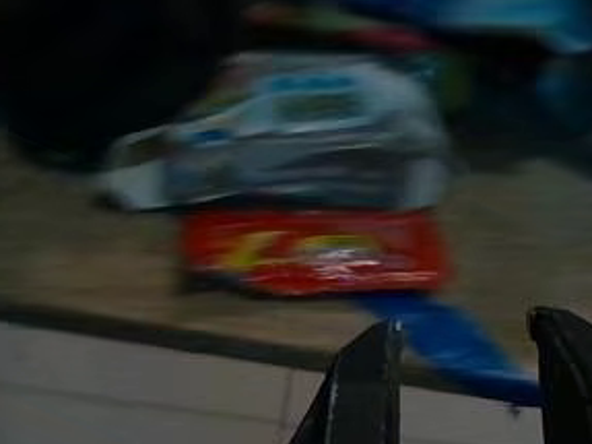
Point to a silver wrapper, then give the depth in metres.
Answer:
(287,127), 0.255 metres

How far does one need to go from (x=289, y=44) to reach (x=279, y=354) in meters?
0.128

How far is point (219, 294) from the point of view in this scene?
0.741 feet

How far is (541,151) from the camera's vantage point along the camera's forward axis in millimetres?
291

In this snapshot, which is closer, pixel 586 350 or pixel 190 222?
pixel 586 350

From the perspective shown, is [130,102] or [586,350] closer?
[586,350]

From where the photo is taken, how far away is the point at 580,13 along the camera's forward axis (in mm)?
245

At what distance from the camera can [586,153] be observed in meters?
0.292

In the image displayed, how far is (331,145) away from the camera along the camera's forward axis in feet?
0.817

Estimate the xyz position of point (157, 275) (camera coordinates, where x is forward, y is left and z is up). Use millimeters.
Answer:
(230, 36, -14)

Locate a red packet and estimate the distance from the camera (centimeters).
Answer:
(318, 252), 23.6 centimeters

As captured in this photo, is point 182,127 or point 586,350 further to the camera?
point 182,127

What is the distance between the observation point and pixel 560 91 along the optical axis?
28.3cm

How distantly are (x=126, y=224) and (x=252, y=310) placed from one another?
0.049 metres

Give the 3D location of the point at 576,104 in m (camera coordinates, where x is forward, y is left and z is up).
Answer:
(0.277, -0.095, 0.040)

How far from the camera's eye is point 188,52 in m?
0.265

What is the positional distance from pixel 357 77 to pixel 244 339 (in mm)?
106

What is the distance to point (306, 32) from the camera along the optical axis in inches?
12.08

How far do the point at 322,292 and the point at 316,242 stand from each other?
19 millimetres
